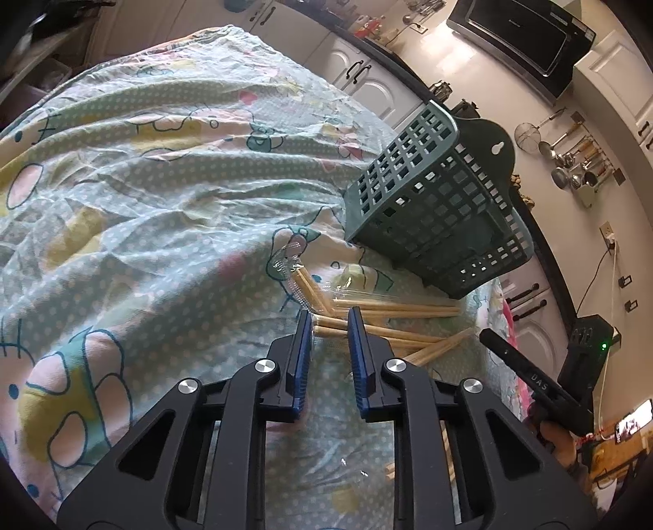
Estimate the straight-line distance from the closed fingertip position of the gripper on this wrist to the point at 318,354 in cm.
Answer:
1.6

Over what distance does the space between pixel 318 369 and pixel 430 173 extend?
138 mm

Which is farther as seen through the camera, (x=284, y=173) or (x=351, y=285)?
(x=284, y=173)

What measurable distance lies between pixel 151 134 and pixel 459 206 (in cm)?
22.5

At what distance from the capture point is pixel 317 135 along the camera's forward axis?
0.25m

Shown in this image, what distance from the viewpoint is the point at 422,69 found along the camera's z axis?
1.20m

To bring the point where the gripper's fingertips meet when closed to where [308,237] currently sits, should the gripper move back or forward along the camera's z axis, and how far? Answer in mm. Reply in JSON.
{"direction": "forward", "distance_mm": 26}

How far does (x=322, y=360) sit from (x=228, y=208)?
102 mm

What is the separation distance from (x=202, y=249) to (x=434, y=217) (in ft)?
0.52

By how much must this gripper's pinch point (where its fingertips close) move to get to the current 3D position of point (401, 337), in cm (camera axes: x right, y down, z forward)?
(5.3, 2.0, 3.5)

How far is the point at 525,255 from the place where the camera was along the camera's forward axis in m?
0.20

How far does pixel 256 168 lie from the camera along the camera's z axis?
0.17 metres

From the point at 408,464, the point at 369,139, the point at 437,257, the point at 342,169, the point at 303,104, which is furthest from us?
the point at 369,139

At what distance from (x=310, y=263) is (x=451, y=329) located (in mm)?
173

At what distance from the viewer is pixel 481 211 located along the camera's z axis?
164 millimetres

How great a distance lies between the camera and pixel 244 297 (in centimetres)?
11.7

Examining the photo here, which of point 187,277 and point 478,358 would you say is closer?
point 187,277

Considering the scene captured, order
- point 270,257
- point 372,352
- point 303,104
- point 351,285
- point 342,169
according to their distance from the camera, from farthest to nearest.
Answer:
point 303,104, point 342,169, point 351,285, point 270,257, point 372,352

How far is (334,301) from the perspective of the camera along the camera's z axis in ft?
0.47

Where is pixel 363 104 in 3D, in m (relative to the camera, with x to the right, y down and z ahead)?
(0.164, -0.687, 0.950)

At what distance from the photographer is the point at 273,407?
0.211ft

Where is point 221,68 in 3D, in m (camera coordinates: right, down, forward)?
(-0.130, -0.237, 0.225)

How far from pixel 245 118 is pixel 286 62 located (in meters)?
0.33

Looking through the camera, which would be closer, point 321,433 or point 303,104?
point 321,433

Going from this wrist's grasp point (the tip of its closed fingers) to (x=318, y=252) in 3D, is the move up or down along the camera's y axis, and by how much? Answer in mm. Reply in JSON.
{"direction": "up", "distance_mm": 40}

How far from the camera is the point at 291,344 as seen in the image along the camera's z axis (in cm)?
9.4

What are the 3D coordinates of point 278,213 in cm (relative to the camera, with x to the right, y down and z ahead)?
(-3.2, -3.0, 16.3)
